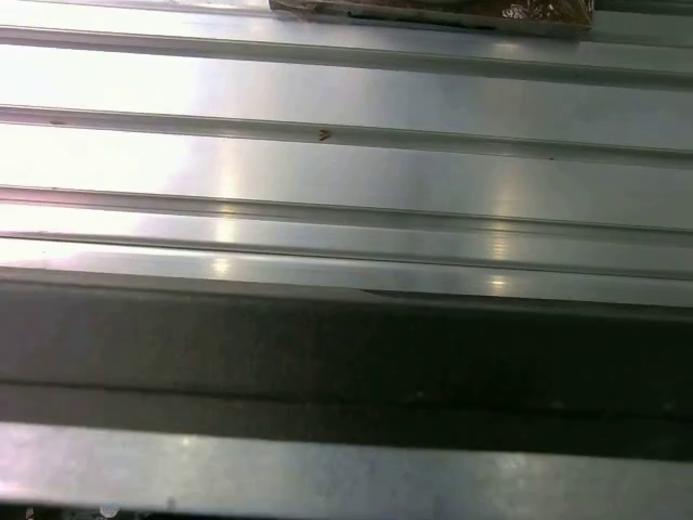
**Question:** What's the range from the camera to the spot at pixel (377, 246)?
A) 0.118 metres
B) 0.218 metres
**Answer:** B

**Question:** Check whether the distance from the camera to the spot at pixel (442, 222) is below 0.4 metres.
A) Yes
B) No
**Answer:** A

**Question:** Estimate depth: the spot at pixel (338, 56).
A) 0.441 metres
B) 0.893 metres
C) 0.217 metres
D) 1.809 metres
**Answer:** C

**Question:** Quick one: depth of the spot at pixel (592, 105)?
A) 0.460 metres
B) 0.217 metres
**Answer:** B

**Question:** I want to know how far the spot at pixel (522, 105) is from the camera.
A) 0.099 metres
B) 0.216 metres
C) 0.472 metres
D) 0.045 metres
**Answer:** B

